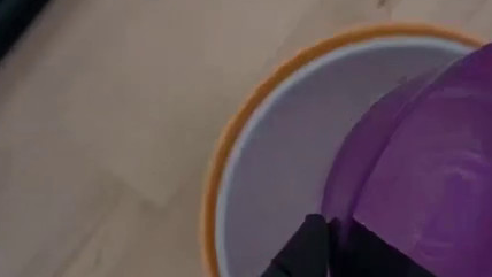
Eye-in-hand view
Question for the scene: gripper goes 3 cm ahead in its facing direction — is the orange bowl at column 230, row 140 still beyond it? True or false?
true
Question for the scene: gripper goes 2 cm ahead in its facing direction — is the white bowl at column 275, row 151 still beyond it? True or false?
true
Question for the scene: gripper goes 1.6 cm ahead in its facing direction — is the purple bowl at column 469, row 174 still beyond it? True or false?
true
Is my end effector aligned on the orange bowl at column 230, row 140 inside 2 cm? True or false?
false
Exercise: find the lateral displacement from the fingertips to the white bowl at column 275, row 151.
left by 2.1 cm
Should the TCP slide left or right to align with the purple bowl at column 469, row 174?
right
